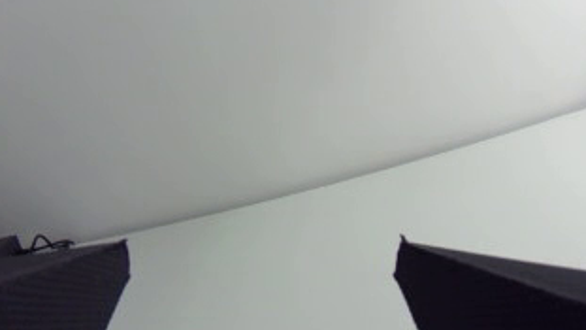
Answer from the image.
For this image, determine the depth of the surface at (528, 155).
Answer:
Depth: 66.7 cm.
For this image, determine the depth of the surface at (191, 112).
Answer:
Depth: 75.1 cm.
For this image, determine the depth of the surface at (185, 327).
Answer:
Depth: 43.6 cm.
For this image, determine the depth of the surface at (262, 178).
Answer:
Depth: 79.6 cm.
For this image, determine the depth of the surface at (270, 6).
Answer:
Depth: 72.2 cm.
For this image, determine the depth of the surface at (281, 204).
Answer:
Depth: 75.2 cm.
